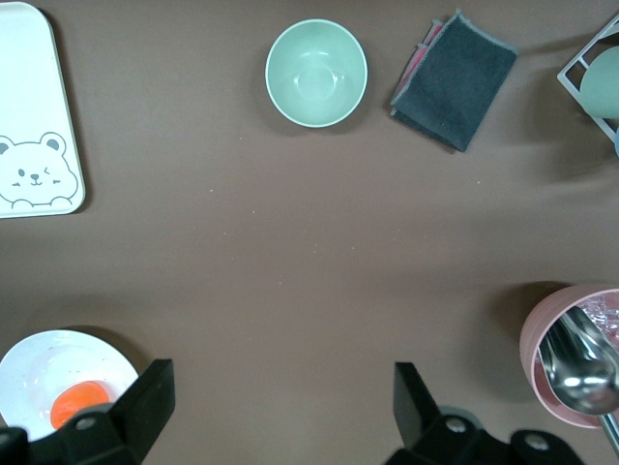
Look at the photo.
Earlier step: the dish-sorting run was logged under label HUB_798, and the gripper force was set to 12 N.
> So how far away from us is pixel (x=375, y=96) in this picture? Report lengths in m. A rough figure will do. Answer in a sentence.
I'd say 0.50 m.
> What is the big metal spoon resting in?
A pink cup-like container
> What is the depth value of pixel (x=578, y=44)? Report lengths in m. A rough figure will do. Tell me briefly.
Somewhere near 0.48 m.
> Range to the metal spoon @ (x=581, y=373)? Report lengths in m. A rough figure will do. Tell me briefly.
Approximately 0.51 m.
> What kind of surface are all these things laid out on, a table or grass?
Table
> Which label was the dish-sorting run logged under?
The dish-sorting run was logged under label HUB_798.
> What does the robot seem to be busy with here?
Handling or tidying kitchen items
